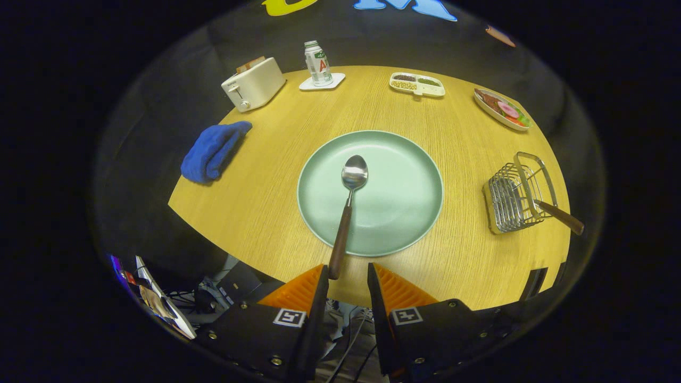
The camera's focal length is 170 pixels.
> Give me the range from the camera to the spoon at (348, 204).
about 22.6 cm
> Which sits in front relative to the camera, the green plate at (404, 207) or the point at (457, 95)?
the green plate at (404, 207)
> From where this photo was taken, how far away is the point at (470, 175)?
about 23.1 cm
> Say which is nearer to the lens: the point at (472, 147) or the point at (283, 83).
the point at (472, 147)
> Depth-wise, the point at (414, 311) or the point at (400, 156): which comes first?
the point at (414, 311)
